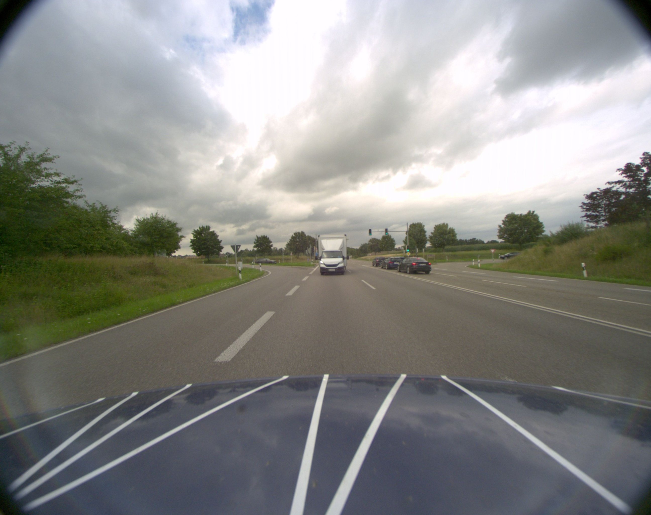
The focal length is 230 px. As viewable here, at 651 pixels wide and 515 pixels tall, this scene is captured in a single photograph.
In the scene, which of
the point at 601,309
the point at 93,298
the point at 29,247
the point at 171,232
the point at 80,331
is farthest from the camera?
the point at 171,232

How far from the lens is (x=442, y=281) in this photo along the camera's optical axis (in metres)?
14.3

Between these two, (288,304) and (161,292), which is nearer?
(288,304)

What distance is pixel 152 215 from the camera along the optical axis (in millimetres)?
28646

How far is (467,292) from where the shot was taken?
32.9ft

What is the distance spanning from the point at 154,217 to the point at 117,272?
20.8 metres

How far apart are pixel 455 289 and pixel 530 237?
66363 mm

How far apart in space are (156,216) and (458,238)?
72.6 meters

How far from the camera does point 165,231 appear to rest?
2979cm

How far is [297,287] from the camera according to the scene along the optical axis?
41.4 ft

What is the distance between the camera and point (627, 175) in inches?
675

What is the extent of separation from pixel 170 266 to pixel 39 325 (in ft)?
41.2

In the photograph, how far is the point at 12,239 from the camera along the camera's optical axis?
9.91m

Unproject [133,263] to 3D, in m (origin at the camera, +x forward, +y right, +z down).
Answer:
(16.48, -13.90, 0.24)

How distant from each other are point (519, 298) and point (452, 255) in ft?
193

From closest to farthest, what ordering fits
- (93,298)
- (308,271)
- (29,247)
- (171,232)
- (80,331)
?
(80,331)
(93,298)
(29,247)
(308,271)
(171,232)

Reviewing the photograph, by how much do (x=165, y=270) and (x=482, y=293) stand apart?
20.3 metres

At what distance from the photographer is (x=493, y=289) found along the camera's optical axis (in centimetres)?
1094

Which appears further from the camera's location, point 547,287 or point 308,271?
point 308,271

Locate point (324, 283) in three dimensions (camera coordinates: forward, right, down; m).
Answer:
(14.31, -0.14, 1.44)

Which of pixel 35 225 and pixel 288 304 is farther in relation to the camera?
pixel 35 225

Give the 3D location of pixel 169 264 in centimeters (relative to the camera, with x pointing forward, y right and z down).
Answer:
(2100, -1443, 38)

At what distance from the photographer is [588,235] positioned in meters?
23.9
